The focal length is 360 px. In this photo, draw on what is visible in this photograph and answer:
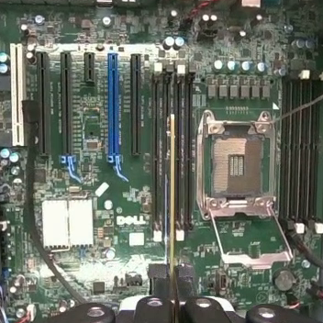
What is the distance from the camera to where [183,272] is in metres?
0.149

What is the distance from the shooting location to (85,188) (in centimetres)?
32.6

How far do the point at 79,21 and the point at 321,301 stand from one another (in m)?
0.355

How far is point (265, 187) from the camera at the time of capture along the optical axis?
1.148 feet

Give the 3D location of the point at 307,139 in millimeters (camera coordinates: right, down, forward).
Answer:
(140, -22, 352)

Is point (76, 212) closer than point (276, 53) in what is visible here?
Yes

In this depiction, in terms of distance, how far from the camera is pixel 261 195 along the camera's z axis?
34.9 centimetres

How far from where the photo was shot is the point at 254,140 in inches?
13.60

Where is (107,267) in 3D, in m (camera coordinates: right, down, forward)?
(-0.051, 0.099, 0.333)

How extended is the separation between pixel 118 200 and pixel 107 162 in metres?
0.036

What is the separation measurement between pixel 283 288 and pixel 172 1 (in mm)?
292

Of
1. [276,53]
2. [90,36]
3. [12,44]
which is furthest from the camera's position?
[276,53]

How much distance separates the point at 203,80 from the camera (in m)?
0.337

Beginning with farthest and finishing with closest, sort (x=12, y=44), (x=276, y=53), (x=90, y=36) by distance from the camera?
(x=276, y=53), (x=90, y=36), (x=12, y=44)

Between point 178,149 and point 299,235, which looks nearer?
point 178,149

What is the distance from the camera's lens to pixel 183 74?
317mm

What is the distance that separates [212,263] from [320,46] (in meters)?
0.233

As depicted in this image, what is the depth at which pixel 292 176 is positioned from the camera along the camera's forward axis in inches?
13.80

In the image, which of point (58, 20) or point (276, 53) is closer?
point (58, 20)

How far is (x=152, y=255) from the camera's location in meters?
0.339

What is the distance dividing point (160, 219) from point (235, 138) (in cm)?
10.4

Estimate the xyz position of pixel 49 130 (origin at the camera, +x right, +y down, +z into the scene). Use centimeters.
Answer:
(-9.9, -2.7, 31.6)

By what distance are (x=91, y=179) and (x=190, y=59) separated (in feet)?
0.465
